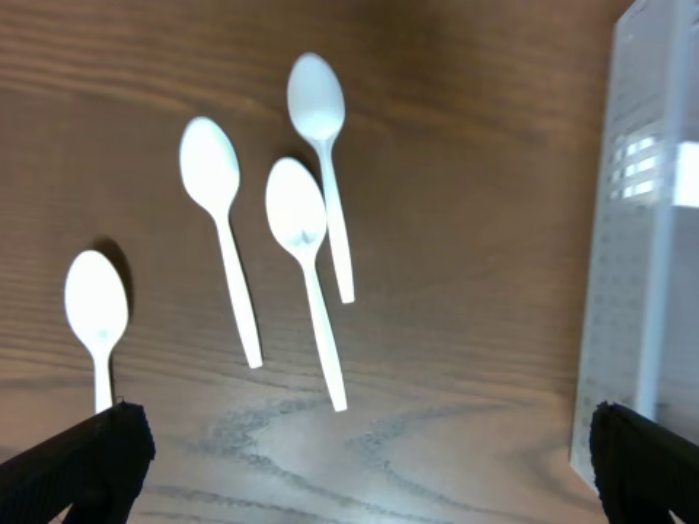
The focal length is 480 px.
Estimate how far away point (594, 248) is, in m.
0.324
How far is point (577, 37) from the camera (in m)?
0.333
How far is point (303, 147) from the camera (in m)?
0.319
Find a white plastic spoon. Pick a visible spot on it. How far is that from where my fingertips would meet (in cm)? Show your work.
Where the fingertips would meet: at (360, 430), depth: about 9.5 cm
White plastic spoon: at (313, 89), depth: about 31.4 cm
Ahead = object depth - fingertip depth = 31.4 - 9.5 = 21.9 cm
Right of the fingertips: about -3.3 cm
Down from the fingertips: about -14.9 cm
Distance = sqrt(ahead^2 + right^2 + down^2) = sqrt(21.9^2 + (-3.3)^2 + (-14.9)^2) = 26.7 cm
